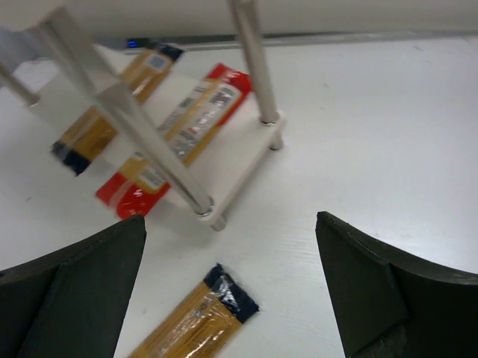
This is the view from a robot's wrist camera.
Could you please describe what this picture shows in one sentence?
A small white shelf rack holding long packaged items stands on a pale surface, with another package lying in front of it and two dark gripper fingers at the edges of the view.

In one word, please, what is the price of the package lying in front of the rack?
Unknown

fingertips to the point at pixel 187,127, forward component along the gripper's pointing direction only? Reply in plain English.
24.2 centimetres more.

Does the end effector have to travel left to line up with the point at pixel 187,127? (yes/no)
Yes

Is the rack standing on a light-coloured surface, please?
Yes, the rack is standing on a light-coloured surface.

